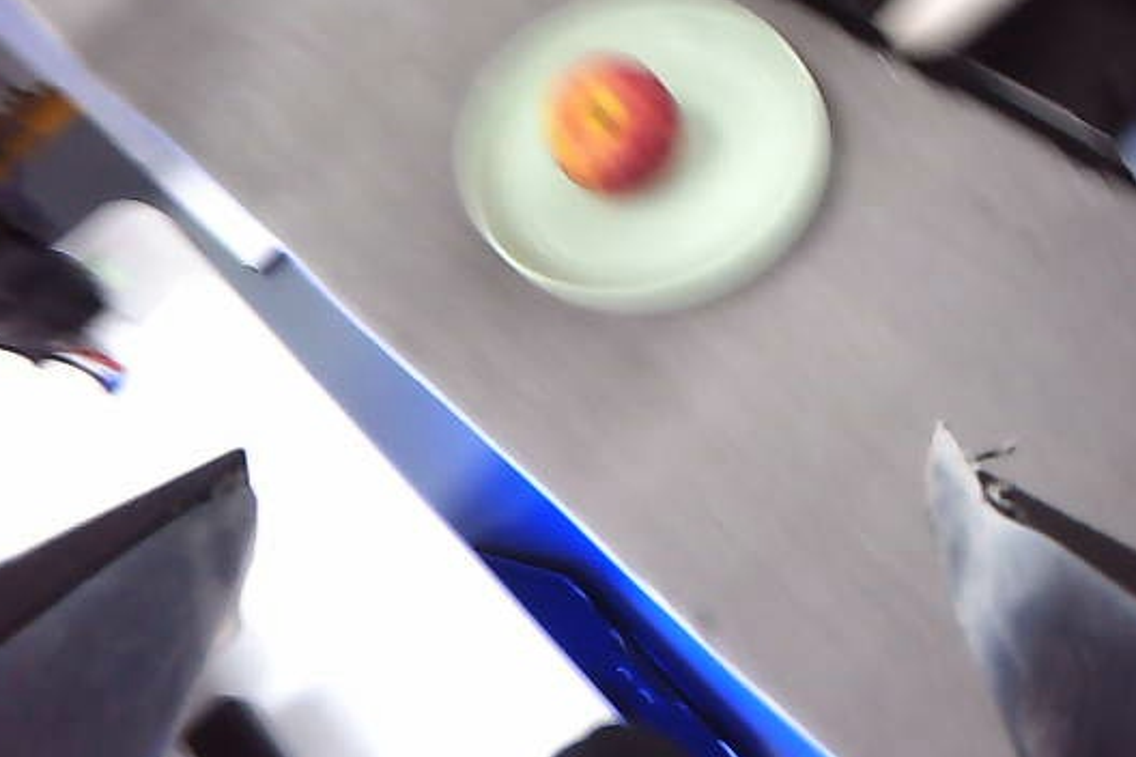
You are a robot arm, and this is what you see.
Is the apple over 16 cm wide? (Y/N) N
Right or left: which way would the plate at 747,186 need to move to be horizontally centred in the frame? left
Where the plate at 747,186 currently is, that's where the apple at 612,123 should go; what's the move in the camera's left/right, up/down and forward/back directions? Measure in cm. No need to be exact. right by 8, down by 3 and forward by 4
